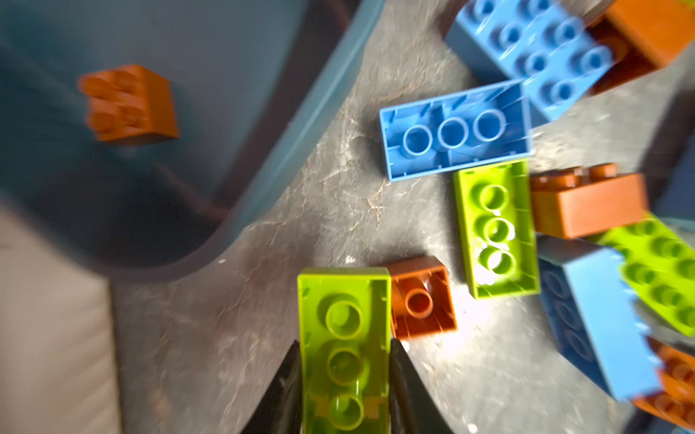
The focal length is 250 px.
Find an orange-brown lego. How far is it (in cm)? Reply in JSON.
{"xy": [131, 118], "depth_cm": 12.3}
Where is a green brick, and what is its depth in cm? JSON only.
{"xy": [344, 296], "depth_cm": 8.3}
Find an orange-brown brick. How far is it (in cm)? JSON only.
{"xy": [421, 296], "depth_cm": 12.4}
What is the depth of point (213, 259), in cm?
8.3
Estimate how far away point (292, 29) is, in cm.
13.1
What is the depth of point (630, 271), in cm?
12.2
